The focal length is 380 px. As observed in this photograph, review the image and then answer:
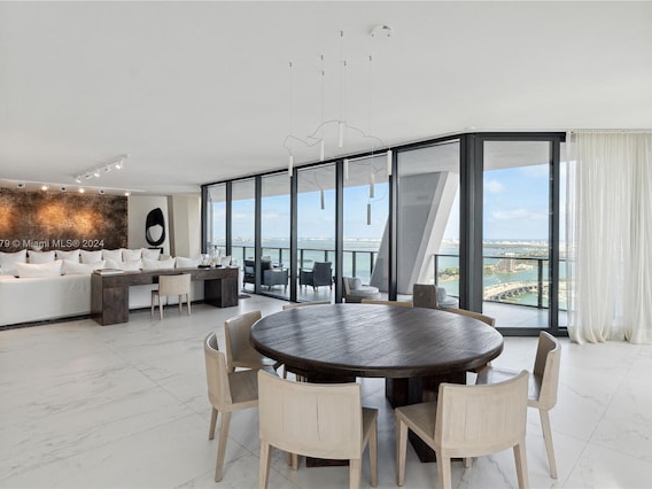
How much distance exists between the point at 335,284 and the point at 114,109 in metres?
4.29

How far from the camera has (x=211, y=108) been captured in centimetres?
403

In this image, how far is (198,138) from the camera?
5.32 meters

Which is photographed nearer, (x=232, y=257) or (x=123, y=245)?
(x=232, y=257)

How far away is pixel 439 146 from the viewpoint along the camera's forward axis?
5.38m

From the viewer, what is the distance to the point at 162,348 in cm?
439

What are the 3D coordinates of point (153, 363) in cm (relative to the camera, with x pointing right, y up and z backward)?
(-178, -122, -387)

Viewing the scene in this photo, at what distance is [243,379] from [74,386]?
198 cm

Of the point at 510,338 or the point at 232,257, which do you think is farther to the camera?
the point at 232,257

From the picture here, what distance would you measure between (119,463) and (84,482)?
0.20 meters

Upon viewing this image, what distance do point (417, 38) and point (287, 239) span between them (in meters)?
5.77

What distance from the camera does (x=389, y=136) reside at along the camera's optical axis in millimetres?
5116

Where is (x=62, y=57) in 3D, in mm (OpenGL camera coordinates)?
(-1990, 1409, -2844)

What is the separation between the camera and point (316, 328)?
243 centimetres

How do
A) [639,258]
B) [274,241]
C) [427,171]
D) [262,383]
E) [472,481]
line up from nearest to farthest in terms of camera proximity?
[262,383]
[472,481]
[639,258]
[427,171]
[274,241]

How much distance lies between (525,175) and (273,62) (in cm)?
372

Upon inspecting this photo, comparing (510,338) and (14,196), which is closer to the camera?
(510,338)

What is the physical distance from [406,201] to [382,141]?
41.1 inches

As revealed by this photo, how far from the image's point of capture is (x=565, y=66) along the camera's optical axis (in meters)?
2.96

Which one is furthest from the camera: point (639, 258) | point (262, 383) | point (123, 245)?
point (123, 245)

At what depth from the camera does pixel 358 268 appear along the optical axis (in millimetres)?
6982

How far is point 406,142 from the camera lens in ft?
18.1

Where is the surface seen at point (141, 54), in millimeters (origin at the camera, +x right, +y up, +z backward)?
(-1365, 1408, -2791)
